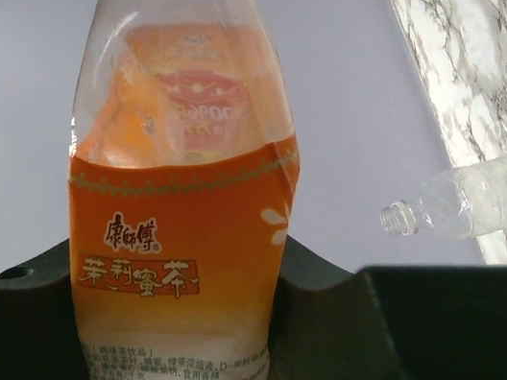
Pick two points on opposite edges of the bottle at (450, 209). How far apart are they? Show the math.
Real span ≈ 6.1 cm
Opposite edges: (442, 173), (458, 239)
Span in pixels = √((458 − 442)² + (239 − 173)²) = 68 px
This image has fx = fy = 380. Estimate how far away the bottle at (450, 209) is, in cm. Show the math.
Depth = focal length × real span / span in pixels = 380 × 6.1 / 68 = 34.1 cm
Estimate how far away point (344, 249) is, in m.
0.616
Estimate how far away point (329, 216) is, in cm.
62.7
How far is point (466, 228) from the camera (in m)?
0.326
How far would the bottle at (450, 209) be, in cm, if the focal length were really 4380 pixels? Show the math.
Depth = focal length × real span / span in pixels = 4380 × 6.1 / 68 = 392.9 cm
